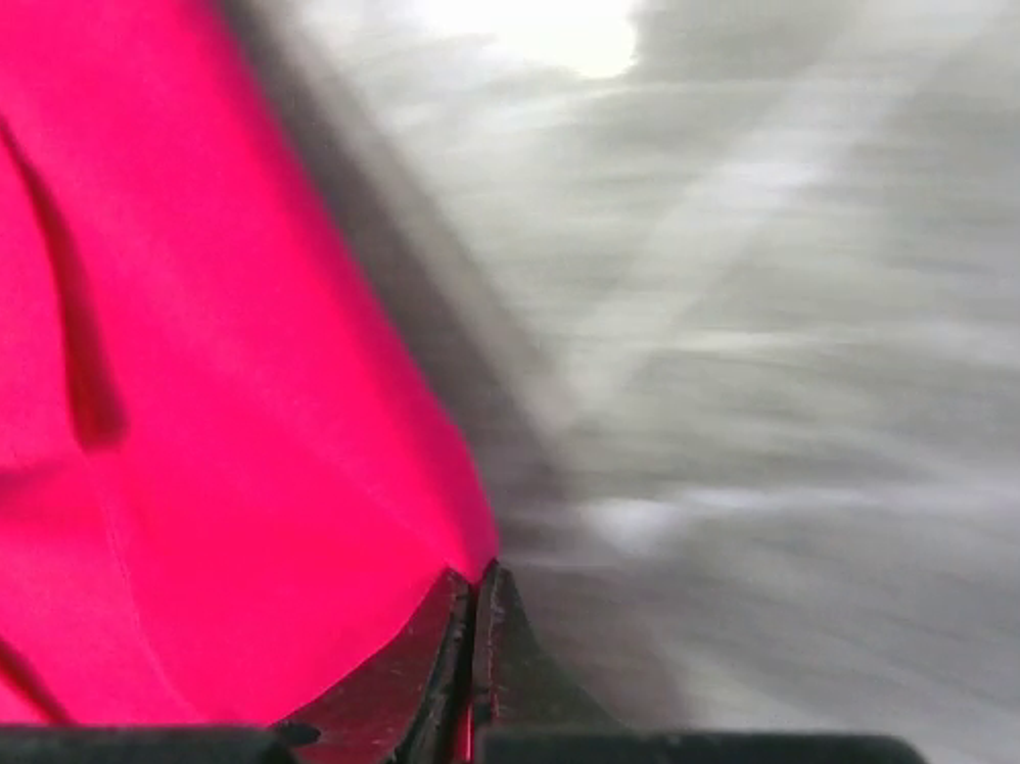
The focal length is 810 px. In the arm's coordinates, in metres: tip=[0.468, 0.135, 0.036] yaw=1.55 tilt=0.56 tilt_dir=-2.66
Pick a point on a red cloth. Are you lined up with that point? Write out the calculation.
Red cloth: at (156, 479)
Spot straight below the gripper: (509, 542)
Gap right in the image ≈ -0.080 m
Gap up in the image ≈ 0.008 m
Image right, in the arm's axes = (cos(yaw), sin(yaw)) = (cos(1.55), sin(1.55)) = (0.021, 1.000)
Image up, in the arm's axes = (-sin(yaw), cos(yaw)) = (-1.000, 0.021)
Move = gap right × image right + gap up × image up = -0.080 × (0.021, 1.000) + 0.008 × (-1.000, 0.021) = (-0.010, -0.080) m
Target = tip + move = (0.468, 0.135) + (-0.010, -0.080) = (0.458, 0.055) m
Distance to move = √((-0.010)² + (-0.080)²) = 0.081 m
Lined up (within 0.02 m)? 0.081 ≥ 0.02, so no
